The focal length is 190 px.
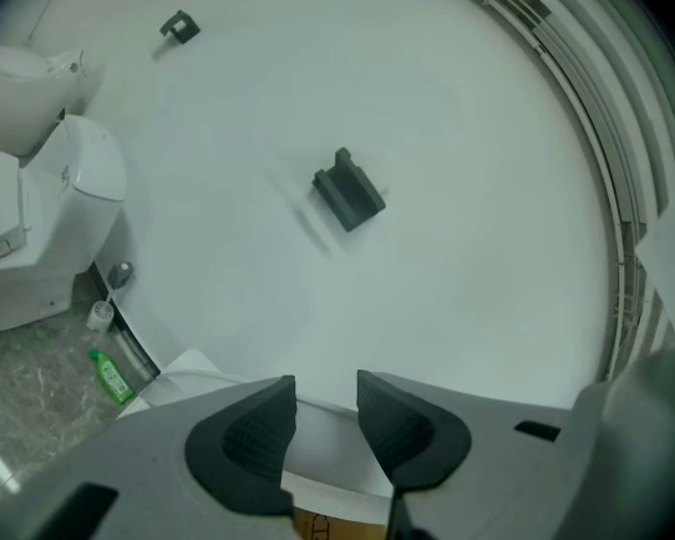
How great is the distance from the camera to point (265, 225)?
1.602ft

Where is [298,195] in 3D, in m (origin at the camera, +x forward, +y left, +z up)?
(0.484, 0.102, 0.200)

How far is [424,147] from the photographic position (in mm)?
479

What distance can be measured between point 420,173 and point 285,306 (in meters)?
0.540

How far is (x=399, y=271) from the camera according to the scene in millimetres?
525

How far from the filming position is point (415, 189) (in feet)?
1.627

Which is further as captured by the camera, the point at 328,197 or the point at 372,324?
the point at 372,324

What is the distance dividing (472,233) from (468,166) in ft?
0.688

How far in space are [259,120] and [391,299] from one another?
650 mm

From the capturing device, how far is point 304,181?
0.479 metres

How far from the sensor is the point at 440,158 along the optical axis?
0.485 metres

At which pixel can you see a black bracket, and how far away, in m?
(349,192), 0.451 m

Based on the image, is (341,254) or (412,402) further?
(341,254)

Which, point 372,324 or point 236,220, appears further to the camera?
point 372,324

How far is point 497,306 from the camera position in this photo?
56.1 centimetres

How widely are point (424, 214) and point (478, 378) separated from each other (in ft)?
2.236

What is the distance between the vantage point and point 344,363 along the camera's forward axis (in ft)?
1.821

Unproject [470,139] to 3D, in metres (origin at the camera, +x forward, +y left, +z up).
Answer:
(0.479, -0.426, 0.418)
